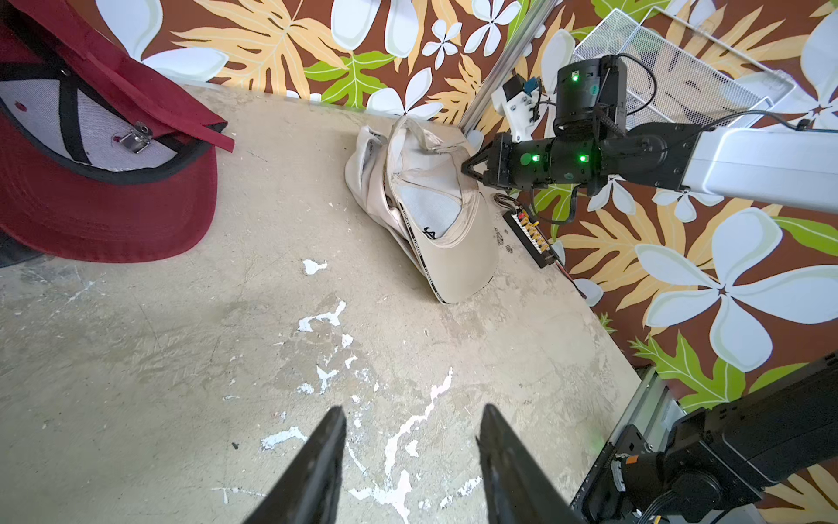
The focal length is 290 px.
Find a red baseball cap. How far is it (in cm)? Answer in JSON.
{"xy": [109, 139], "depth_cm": 32.9}
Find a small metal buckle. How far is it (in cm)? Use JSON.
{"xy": [135, 140], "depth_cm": 33.7}
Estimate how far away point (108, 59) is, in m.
0.29
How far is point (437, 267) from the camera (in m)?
0.41
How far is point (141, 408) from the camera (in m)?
0.23
